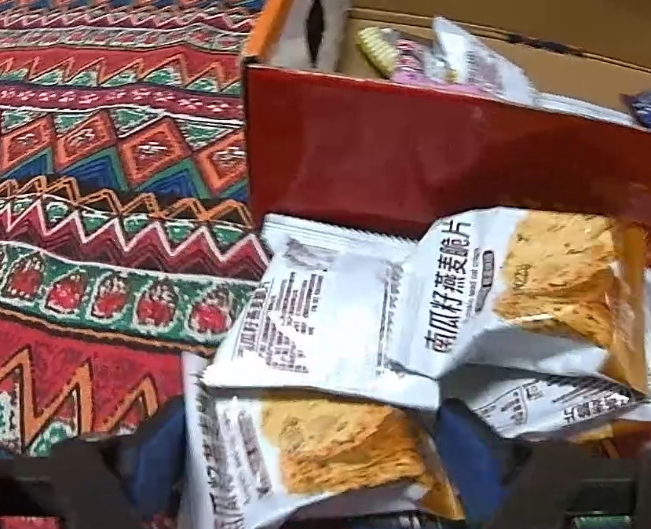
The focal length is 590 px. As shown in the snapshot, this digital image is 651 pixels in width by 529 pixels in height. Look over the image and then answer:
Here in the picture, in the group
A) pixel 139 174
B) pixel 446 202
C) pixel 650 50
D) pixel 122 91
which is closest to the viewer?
pixel 446 202

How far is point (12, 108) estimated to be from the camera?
280mm

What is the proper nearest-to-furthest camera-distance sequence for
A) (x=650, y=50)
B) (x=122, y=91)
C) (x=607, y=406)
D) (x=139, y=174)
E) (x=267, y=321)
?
(x=607, y=406), (x=267, y=321), (x=139, y=174), (x=122, y=91), (x=650, y=50)

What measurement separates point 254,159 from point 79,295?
0.256 feet

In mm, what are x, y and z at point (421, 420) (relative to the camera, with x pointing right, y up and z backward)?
(23, -38, -137)

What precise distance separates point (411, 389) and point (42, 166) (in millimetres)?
194

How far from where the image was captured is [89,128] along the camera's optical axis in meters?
0.26

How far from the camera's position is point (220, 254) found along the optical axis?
0.693ft

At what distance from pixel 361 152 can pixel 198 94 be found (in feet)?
0.45

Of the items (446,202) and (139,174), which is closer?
(446,202)

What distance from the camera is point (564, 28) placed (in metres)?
0.36

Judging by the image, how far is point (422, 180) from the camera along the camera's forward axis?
0.20 meters

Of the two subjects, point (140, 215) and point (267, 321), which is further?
point (140, 215)

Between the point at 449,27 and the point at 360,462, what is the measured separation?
25.2 cm

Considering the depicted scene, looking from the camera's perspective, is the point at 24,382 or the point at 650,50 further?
the point at 650,50

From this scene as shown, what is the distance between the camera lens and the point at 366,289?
0.536ft

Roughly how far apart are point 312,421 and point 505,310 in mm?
54

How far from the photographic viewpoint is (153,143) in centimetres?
26.0

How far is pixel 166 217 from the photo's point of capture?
22.4cm

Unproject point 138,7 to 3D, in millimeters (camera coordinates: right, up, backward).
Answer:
(-135, 186, -381)

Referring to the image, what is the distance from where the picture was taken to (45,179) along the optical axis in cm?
23.2

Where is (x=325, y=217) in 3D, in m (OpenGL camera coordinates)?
(0.000, 0.018, -0.216)

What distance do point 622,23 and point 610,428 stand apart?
0.33 meters
